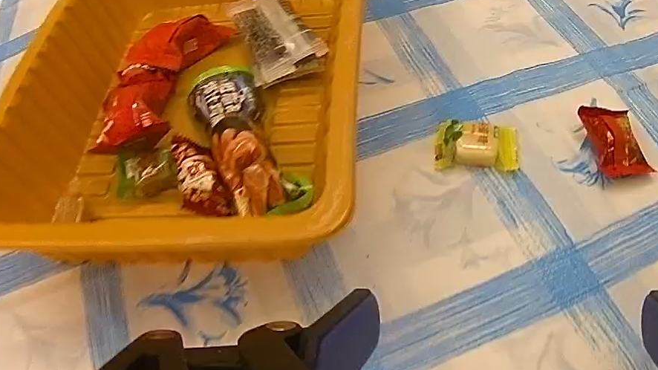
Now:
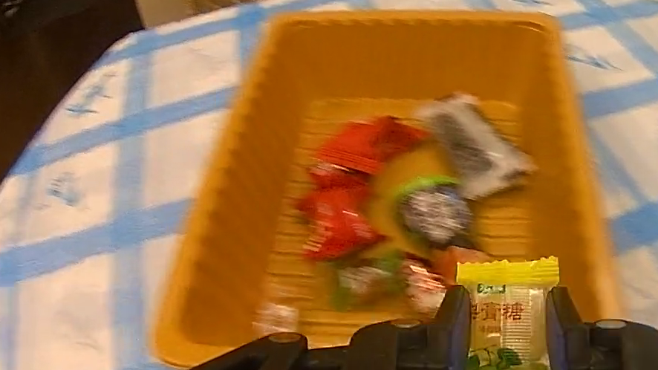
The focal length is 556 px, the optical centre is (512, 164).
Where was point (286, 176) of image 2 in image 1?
[106, 84]
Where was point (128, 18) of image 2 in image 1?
out of view
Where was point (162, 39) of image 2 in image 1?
out of view
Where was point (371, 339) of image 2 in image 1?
on the gripper
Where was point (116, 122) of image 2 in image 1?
out of view
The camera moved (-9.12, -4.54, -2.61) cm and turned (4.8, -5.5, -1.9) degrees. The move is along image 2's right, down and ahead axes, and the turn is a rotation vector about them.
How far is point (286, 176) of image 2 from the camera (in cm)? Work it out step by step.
Same point in image 1: (106, 84)
Lens distortion: too large to triangulate
Depth by eye ≈ 34.9 cm
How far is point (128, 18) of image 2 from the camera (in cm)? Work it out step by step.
Same point in image 1: out of view, so can't triangulate
Depth by eye ≈ 184.5 cm
